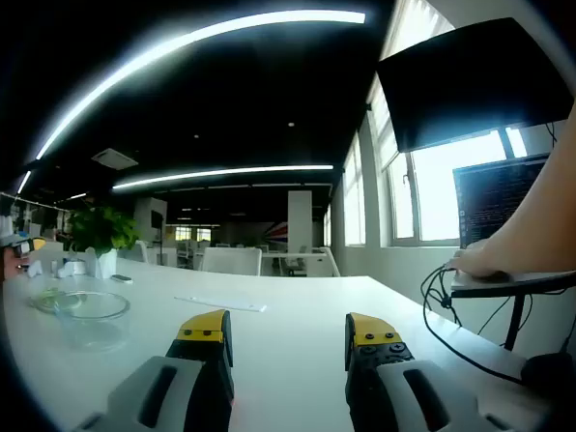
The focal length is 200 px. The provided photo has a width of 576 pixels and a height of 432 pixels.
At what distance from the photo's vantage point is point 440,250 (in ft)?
3.169

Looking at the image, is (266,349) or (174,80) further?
(174,80)

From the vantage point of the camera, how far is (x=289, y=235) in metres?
5.321

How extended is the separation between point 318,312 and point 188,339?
1.607 ft

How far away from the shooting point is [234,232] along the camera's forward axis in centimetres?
532.0

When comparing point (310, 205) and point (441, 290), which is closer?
point (441, 290)

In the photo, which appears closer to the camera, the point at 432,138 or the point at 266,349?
the point at 266,349

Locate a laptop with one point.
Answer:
(504, 212)

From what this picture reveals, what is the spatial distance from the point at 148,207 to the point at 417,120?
651.0cm

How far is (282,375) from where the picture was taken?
0.704 ft

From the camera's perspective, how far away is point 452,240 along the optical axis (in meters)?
0.882

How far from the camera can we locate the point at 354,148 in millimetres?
3281

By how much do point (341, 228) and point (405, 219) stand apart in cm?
293.4

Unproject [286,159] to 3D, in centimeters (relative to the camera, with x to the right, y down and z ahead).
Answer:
(-3.2, -111.9, 399.4)

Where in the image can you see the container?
(91, 305)

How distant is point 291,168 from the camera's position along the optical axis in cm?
417.0

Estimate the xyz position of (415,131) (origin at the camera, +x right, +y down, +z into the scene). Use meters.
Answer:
(0.335, -0.226, 0.436)

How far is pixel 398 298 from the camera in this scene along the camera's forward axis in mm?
553

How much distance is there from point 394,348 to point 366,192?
104.82 inches
